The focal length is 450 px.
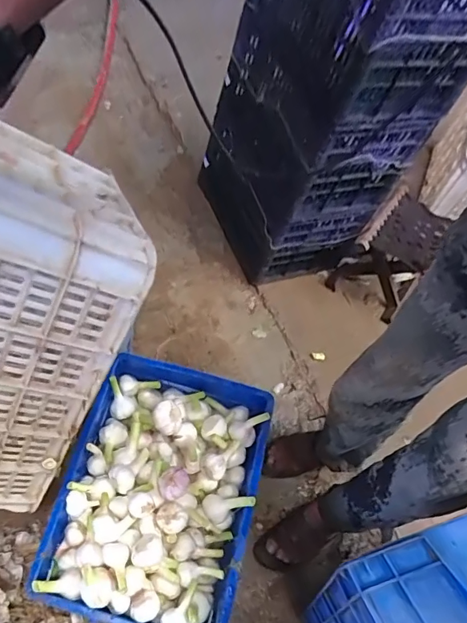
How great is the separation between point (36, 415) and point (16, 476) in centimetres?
13.6

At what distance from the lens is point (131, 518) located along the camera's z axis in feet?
2.388

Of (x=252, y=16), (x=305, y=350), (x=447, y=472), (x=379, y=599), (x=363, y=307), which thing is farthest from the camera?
(x=363, y=307)

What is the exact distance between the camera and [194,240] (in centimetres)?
139.4

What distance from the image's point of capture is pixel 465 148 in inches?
56.46

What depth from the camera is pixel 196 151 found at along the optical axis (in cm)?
153.9

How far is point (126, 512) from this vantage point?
0.735 m

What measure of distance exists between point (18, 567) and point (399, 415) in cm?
79.5

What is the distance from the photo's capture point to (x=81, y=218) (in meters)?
0.532

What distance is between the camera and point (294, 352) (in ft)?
4.013

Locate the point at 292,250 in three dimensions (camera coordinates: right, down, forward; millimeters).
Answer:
(137, -129, 1269)

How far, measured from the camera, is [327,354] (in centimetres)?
125.5

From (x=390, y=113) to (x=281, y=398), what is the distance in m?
0.612

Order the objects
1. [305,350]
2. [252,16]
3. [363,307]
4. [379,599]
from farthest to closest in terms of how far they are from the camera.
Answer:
[363,307] → [305,350] → [252,16] → [379,599]

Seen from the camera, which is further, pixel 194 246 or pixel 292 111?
pixel 194 246

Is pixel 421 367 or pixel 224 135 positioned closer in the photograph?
pixel 421 367

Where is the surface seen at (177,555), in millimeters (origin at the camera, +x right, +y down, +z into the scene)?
(-95, 438, 720)

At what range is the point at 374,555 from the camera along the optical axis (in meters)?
0.531

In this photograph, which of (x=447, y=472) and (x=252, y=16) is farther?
(x=252, y=16)

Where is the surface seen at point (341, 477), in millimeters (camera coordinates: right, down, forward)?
(257, 403, 1059)

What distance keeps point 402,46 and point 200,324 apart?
64.6cm

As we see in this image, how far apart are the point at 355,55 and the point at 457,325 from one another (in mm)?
560

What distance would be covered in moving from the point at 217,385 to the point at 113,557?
16.04 inches
